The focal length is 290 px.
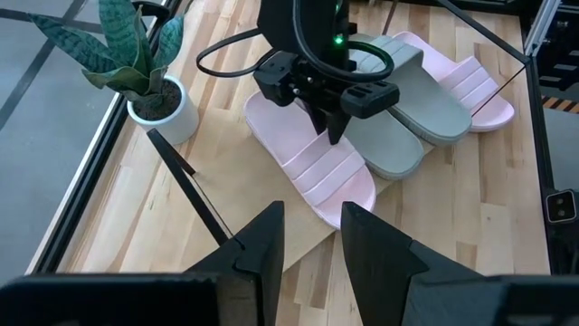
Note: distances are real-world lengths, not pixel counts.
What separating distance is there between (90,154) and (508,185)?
0.71m

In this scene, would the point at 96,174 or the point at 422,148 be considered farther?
the point at 96,174

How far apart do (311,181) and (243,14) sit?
0.45 metres

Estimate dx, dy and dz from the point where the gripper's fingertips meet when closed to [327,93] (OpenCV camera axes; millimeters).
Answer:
(29, -97, 210)

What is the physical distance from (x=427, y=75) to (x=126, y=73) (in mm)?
438

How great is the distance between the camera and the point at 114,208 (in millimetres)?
479

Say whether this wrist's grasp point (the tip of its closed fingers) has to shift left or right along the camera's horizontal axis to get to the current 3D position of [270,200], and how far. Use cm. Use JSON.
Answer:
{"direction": "left", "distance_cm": 4.0}

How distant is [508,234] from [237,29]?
62.3cm

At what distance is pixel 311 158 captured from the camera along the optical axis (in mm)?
388

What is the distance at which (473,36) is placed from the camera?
0.60 m

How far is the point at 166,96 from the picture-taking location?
1.554 ft

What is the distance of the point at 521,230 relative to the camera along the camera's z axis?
45.2 cm

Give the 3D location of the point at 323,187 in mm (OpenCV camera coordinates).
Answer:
(42, 30, 384)

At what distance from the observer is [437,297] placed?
0.05 meters

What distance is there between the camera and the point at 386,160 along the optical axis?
0.41 meters

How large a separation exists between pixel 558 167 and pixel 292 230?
46.9 cm

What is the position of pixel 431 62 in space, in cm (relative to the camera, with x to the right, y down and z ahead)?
(26.4, -19.5, 55.0)

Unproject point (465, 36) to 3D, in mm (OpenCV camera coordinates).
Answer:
(359, -265, 599)

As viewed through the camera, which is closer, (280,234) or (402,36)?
(280,234)

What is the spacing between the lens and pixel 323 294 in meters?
0.43

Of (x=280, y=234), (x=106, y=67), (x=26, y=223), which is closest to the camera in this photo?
(x=280, y=234)

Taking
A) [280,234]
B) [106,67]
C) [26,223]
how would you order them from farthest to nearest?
1. [26,223]
2. [106,67]
3. [280,234]

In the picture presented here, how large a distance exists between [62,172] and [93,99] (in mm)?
450

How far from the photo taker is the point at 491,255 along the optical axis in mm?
439

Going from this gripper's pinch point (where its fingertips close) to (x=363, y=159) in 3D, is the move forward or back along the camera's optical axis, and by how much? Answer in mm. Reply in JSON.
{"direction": "forward", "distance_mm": 300}

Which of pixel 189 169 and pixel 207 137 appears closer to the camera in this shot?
pixel 189 169

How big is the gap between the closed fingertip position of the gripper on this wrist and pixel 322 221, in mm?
316
